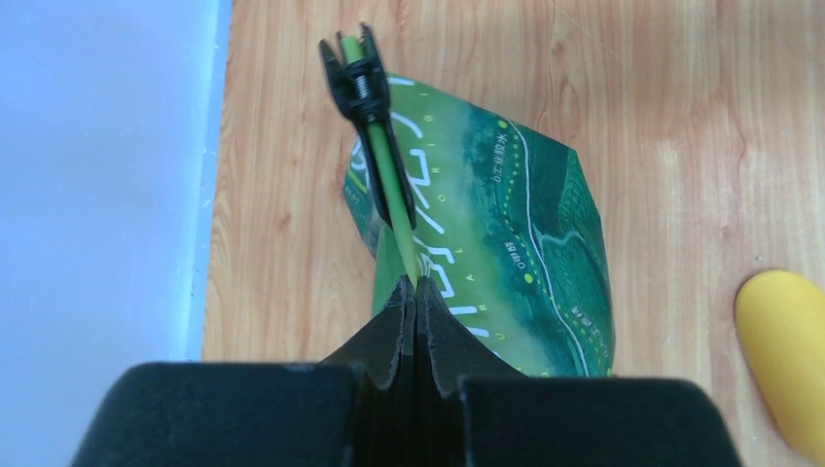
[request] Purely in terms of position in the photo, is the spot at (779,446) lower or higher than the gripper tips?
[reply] In the photo, the spot at (779,446) appears lower than the gripper tips.
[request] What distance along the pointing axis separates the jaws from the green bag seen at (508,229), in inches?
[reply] It's 1.9 in.
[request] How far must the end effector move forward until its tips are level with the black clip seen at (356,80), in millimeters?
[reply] 61 mm in the pointing direction.
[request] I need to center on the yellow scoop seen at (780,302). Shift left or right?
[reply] Going by the photo, right.
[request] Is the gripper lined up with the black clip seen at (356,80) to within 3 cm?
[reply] no
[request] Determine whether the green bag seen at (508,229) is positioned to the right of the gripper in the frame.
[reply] yes
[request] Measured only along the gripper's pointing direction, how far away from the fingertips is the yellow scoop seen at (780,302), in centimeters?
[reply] Something like 5.1 cm.
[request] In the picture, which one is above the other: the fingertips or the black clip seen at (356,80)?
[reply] The black clip seen at (356,80) appears above the fingertips in the picture.
